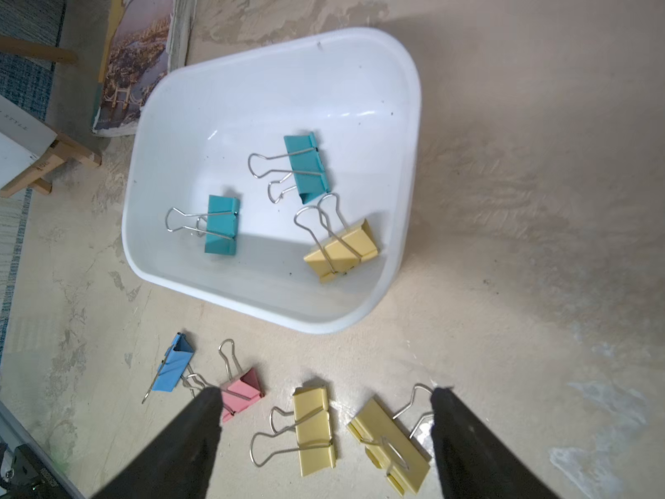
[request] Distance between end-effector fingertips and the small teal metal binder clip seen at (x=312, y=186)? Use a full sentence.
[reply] From the end effector fingertips to the small teal metal binder clip seen at (x=312, y=186) it is 16.4cm.
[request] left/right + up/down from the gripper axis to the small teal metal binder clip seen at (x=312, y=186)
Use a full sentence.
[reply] The sideways and vertical offset from the gripper's axis to the small teal metal binder clip seen at (x=312, y=186) is 1.3cm left and 2.7cm up.
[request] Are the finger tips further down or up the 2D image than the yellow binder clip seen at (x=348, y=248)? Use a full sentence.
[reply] In the 2D image, the finger tips appear further down.
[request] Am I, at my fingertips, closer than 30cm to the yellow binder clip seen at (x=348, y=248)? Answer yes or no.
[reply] Yes
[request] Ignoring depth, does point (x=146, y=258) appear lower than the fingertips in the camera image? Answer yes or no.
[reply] No.
